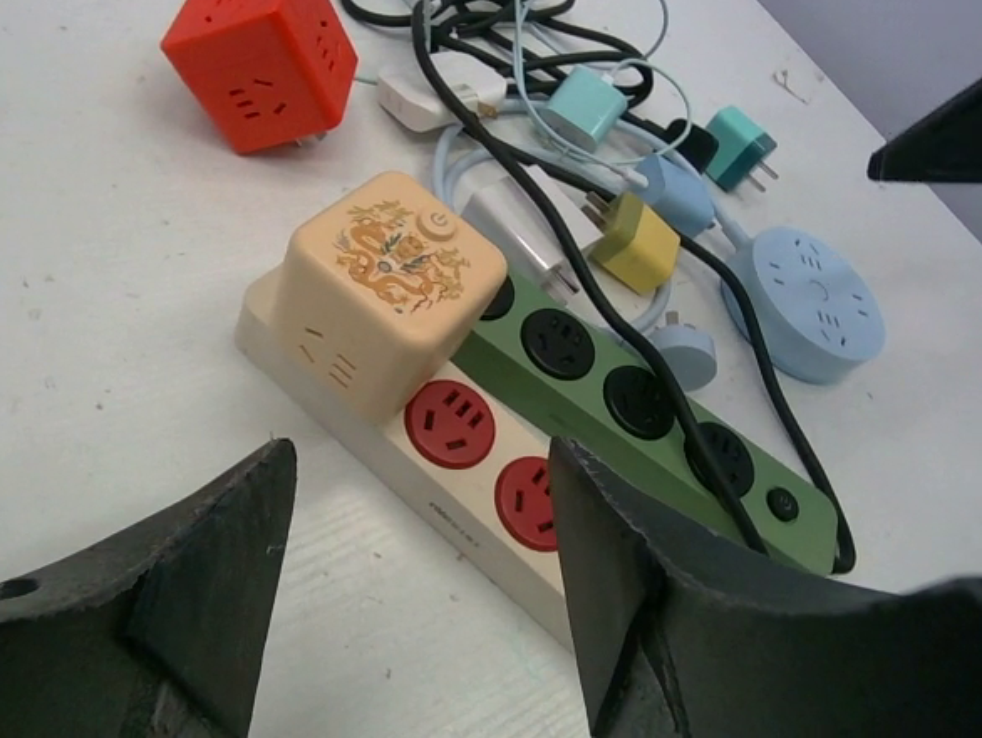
Select the object farther from the gripper's fingertips: the beige cube at 387,275 or the yellow plug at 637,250.
(A) the yellow plug (B) the beige cube
-> A
Given that the round blue adapter won't move, must the yellow plug go left or right to reach it?
(A) left (B) right
-> B
Depth relative to the camera, the round blue adapter vs the beige cube at 387,275: closer or farther?
(A) farther (B) closer
-> A
